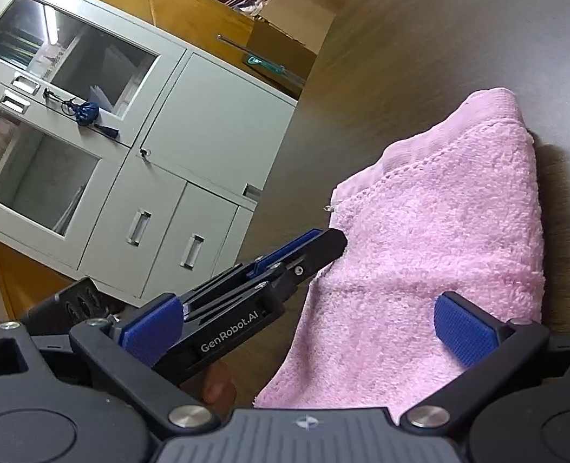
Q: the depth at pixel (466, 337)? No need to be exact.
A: 10cm
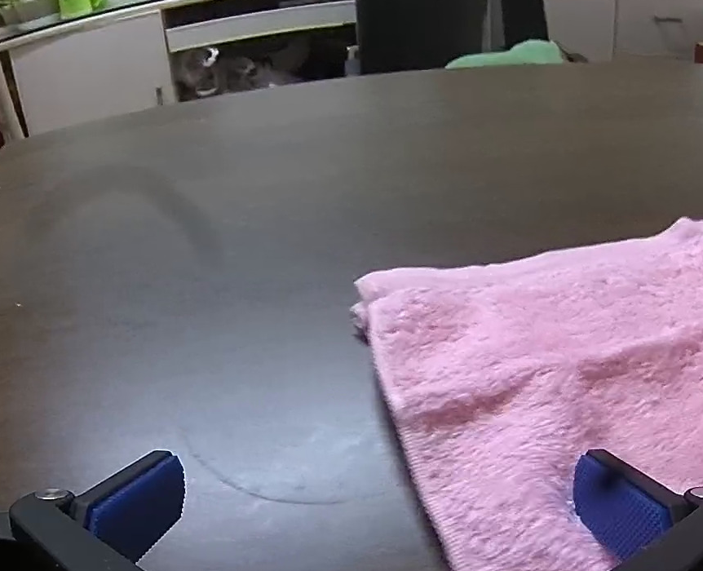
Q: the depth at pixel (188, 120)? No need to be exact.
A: 51cm
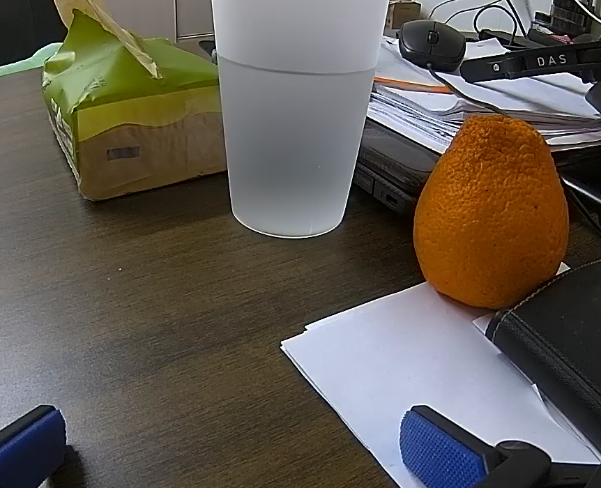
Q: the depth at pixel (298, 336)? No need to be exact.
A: 18cm
